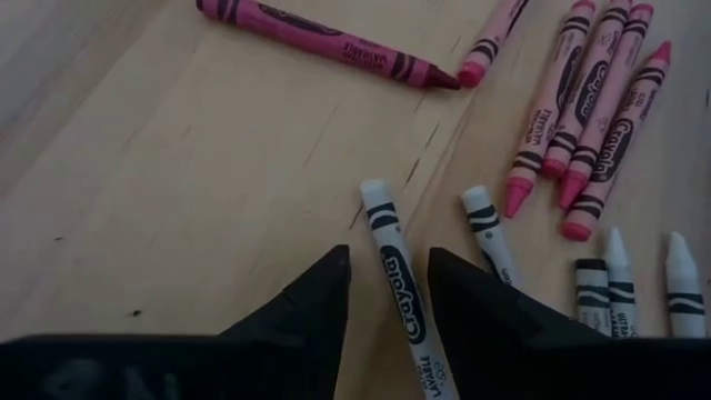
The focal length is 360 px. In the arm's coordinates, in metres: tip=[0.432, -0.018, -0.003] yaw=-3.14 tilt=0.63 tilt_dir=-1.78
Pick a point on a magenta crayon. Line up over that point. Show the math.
Magenta crayon: pixel (589, 206)
Spot straight below the gripper: (391, 265)
Error right in the picture ≈ 0.065 m
Error up in the picture ≈ 0.019 m
Picture right, in the arm's axes = (cos(yaw), sin(yaw)) = (cos(-3.14), sin(-3.14)) = (-1.000, -0.002)
Picture up, in the arm's axes = (-sin(yaw), cos(yaw)) = (0.002, -1.000)
Move = error right × picture right + error up × picture up = 0.065 × (-1.000, -0.002) + 0.019 × (0.002, -1.000) = (-0.065, -0.019) m
Target = tip + move = (0.432, -0.018) + (-0.065, -0.019) = (0.367, -0.037) m
Length of the move = √((-0.065)² + (-0.019)²) = 0.068 m
Lined up before moving (within 0.02 m)? 0.068 ≥ 0.02, so no
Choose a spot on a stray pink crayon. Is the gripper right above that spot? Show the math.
Stray pink crayon: pixel (500, 26)
Spot straight below the gripper: (391, 265)
Error right in the picture ≈ 0.040 m
Error up in the picture ≈ 0.084 m
Picture right, in the arm's axes = (cos(yaw), sin(yaw)) = (cos(-3.14), sin(-3.14)) = (-1.000, -0.002)
Picture up, in the arm's axes = (-sin(yaw), cos(yaw)) = (0.002, -1.000)
Move = error right × picture right + error up × picture up = 0.040 × (-1.000, -0.002) + 0.084 × (0.002, -1.000) = (-0.040, -0.084) m
Target = tip + move = (0.432, -0.018) + (-0.040, -0.084) = (0.392, -0.102) m
Length of the move = √((-0.040)² + (-0.084)²) = 0.093 m
Lined up (within 0.02 m)? 0.093 ≥ 0.02, so no
